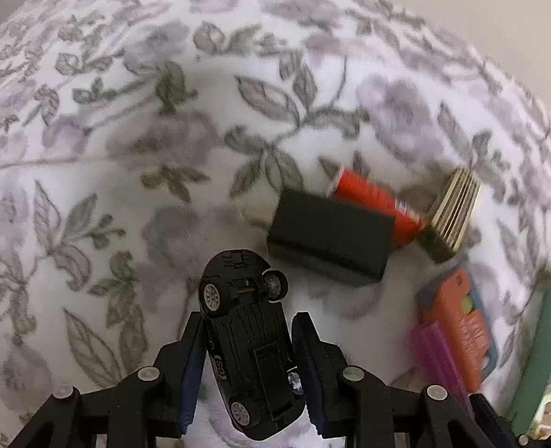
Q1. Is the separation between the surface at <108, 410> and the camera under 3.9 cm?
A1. no

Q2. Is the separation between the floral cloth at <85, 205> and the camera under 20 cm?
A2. yes

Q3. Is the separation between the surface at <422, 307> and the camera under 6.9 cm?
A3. no

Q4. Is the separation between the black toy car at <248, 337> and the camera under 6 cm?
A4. no

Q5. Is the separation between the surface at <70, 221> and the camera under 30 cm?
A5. yes

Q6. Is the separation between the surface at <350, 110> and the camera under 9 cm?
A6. no

